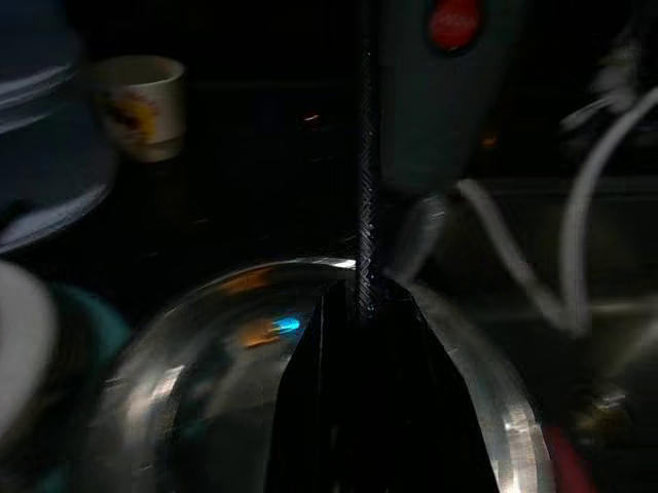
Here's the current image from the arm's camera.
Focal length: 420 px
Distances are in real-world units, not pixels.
1. How distant is point (604, 81) from point (146, 92)? A rough figure will do. Reply in plain English.
Straight line: 48 cm.
2. What's the distance from my viewpoint to point (146, 92)? A rough figure will do. Reply in plain English.
Roughly 37 cm from the viewpoint.
3. what is distance of point (604, 81) to the camera
A rough figure will do. Reply in plain English.
Somewhere near 47 cm.
4. Can you tell how far point (110, 427) is from the camera? A rough figure will do. Reply in plain English.
It's 14 cm away.
5. Between point (446, 149) and point (568, 194), which is nearer the lens? Reply in plain English.
Point (446, 149) is closer to the camera.
6. In this photo, does point (410, 169) lie less than 30 cm from the point the shot was taken from?
No.
7. In this picture, how far from the camera is point (458, 96)? A rough figure will do. Reply in plain English.
That's 34 cm.
8. Distance from point (446, 149) to point (568, 194)? A rough figure will do. Reply in plain English.
Best guess: 20 cm.
